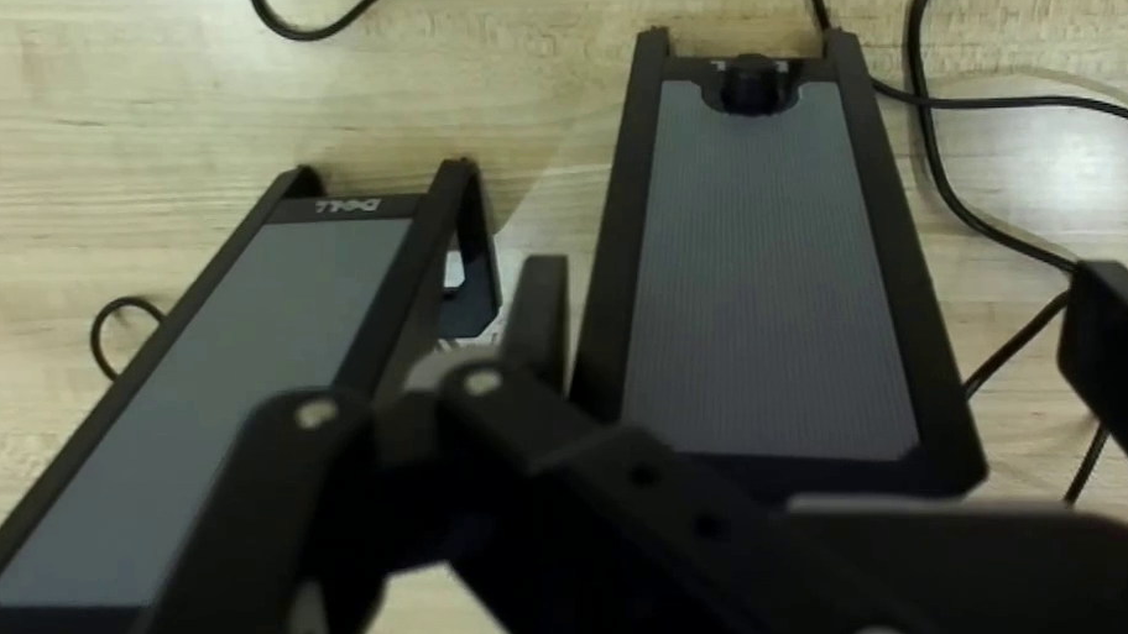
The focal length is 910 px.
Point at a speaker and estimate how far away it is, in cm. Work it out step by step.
Position in the image: (763, 266)
Opposite edges: (595, 264), (926, 267)
Span in the image = sqrt((926 - 595)**2 + (267 - 264)**2) = 331 px
Actual span ~ 6.3 cm
Distance from the camera = focal length * actual span / span in the image = 910 * 6.3 / 331 = 17.3 cm
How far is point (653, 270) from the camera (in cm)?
17.5
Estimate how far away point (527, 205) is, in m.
0.309
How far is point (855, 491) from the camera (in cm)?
13.2
